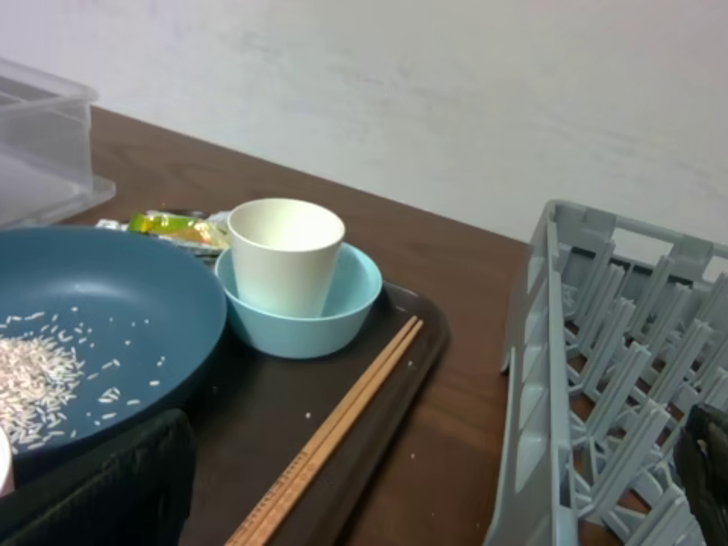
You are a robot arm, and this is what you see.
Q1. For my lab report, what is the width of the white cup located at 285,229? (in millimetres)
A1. 65 mm

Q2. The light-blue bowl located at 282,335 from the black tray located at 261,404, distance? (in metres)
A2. Approximately 0.05 m.

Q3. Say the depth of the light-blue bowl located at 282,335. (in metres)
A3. About 0.33 m from the camera.

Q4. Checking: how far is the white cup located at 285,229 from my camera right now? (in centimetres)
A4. I'd estimate 35 cm.

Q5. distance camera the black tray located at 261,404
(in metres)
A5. Maybe 0.31 m.

